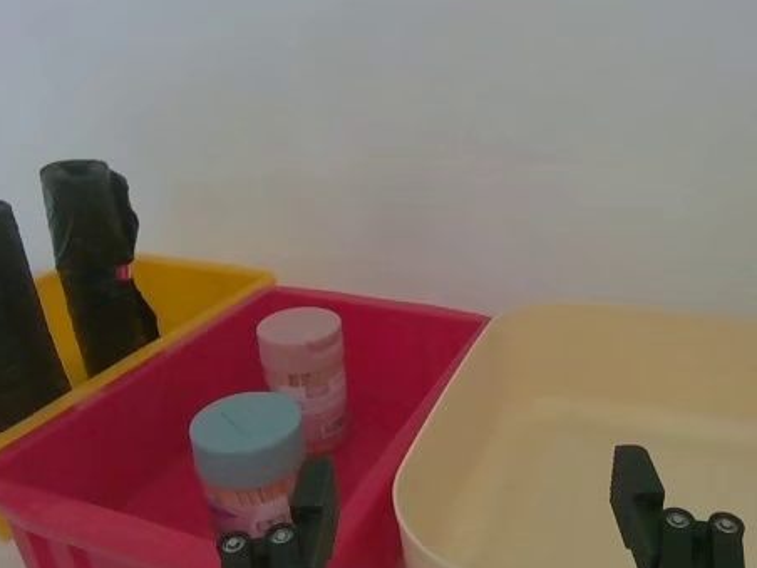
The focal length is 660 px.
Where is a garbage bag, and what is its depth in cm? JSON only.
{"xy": [92, 222], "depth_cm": 41.8}
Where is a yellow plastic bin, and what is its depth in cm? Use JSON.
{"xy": [186, 294], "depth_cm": 52.0}
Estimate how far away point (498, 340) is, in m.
0.409
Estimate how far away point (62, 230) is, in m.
0.417
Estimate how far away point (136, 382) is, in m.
0.363
